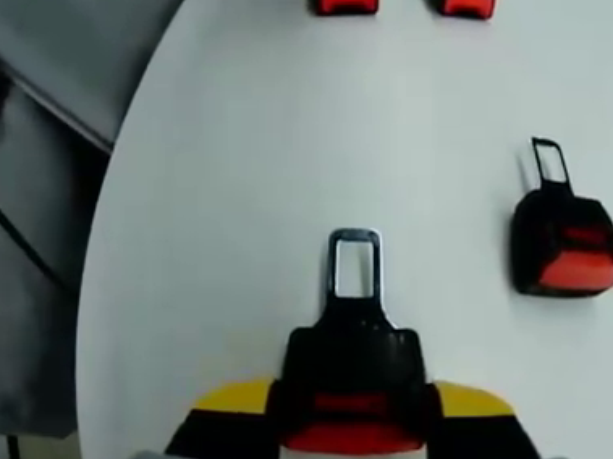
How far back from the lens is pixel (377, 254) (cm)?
14.8 centimeters

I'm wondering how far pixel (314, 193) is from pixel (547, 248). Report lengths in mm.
111 millimeters

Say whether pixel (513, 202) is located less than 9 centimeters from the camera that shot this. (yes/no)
no

